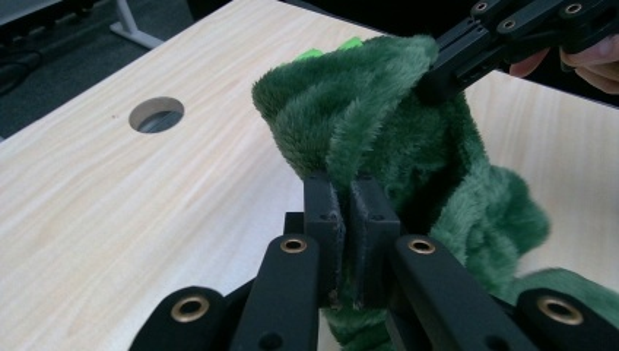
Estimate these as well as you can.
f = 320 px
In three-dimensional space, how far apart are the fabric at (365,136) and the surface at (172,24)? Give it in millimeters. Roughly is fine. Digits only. 1848
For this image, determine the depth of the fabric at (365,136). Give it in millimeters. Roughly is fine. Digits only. 96
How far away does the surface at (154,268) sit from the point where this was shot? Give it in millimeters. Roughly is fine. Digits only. 209
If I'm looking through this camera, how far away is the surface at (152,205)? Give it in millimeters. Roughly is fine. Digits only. 237
